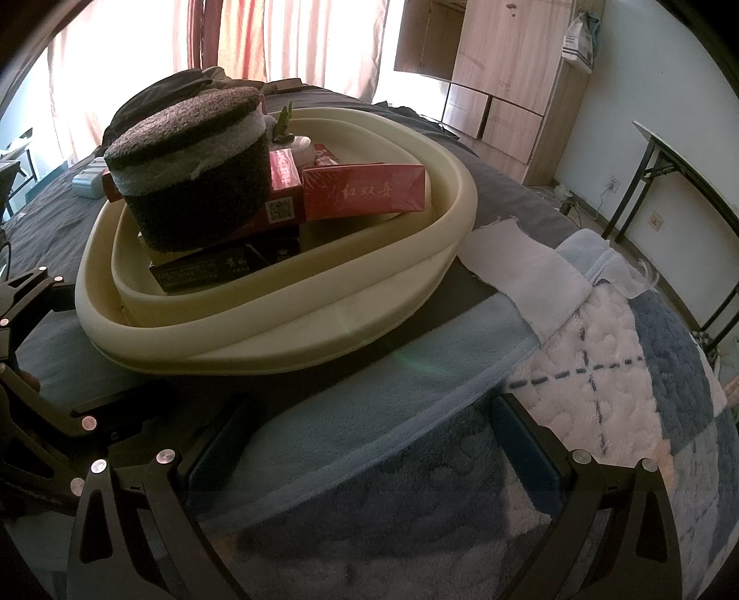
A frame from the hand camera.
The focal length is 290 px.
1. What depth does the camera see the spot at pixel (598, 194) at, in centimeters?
About 124.6 cm.
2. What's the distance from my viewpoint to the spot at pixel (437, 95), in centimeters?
About 149.4 cm.
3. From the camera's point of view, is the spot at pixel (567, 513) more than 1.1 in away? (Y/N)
Y.
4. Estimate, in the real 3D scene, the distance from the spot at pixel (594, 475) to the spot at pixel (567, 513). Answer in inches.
About 0.7 in.
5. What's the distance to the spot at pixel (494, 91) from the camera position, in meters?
About 1.155 m.
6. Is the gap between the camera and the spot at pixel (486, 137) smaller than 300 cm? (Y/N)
Y.
